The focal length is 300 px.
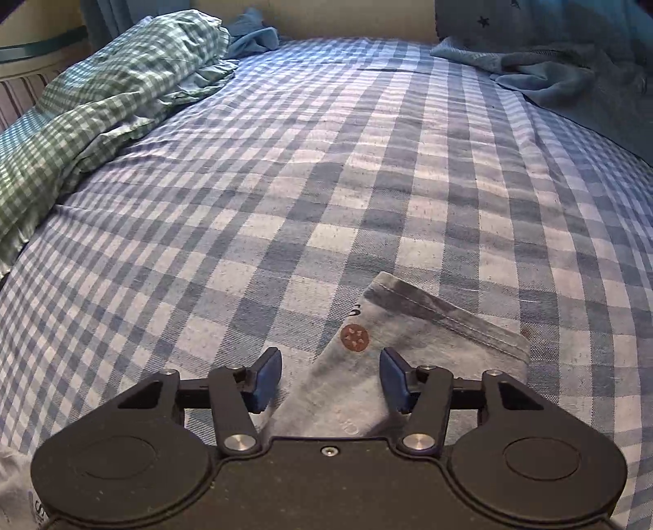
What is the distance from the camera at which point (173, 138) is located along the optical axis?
366mm

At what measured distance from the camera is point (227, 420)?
0.206 ft

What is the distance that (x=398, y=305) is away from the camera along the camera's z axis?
6.97 inches

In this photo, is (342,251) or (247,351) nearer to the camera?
(247,351)

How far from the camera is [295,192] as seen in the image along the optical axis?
0.260m

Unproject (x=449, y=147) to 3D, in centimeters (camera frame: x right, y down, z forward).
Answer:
(12.9, -14.5, 29.1)

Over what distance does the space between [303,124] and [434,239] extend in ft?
0.750

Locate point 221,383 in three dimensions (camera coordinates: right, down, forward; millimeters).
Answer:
(-31, 29, 80)

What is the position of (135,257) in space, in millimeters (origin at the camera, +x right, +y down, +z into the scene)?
(-177, -22, 236)

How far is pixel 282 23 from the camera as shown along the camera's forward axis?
69.1 cm

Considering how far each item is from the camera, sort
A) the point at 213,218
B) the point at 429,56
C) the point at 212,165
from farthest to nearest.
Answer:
the point at 429,56, the point at 212,165, the point at 213,218

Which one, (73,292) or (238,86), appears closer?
(73,292)

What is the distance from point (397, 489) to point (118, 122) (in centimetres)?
55.0

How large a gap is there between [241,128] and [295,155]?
12.0 cm

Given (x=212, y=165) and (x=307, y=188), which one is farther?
(x=212, y=165)

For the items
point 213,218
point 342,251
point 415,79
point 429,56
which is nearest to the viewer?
point 342,251

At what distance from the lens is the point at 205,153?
324 mm

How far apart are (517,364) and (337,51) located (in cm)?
73.7

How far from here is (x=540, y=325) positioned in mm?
169

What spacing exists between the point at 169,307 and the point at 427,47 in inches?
32.46

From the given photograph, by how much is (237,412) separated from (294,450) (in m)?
0.018

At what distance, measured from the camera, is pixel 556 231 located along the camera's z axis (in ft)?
0.703

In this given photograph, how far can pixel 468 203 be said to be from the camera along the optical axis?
23.7 centimetres
